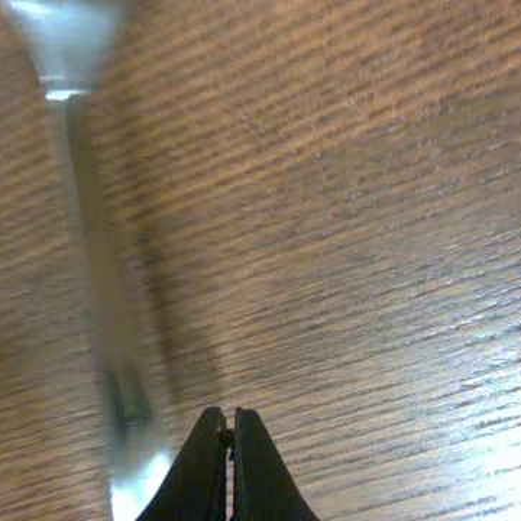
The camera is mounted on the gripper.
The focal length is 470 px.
Quick one: lateral offset from the jaws to the metal utensil @ x=67, y=28 (centimetres)? Answer: Roughly 3.2 centimeters to the left.
I'd like to know the vertical offset, gripper frame, from my fingers' line to the metal utensil @ x=67, y=28. (in centimetres) Answer: Just 7.4 centimeters up.
Measured only along the gripper's pointing direction, how far away from the fingertips is the metal utensil @ x=67, y=28 (centimetres)? Answer: That'd be 3.3 centimeters.
